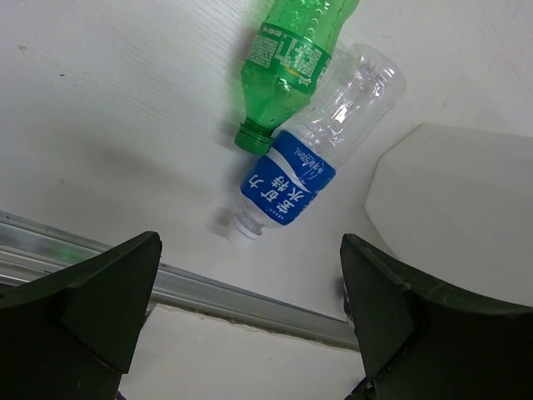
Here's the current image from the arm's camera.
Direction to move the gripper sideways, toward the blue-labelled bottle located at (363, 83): right.
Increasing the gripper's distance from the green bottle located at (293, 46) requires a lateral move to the left.
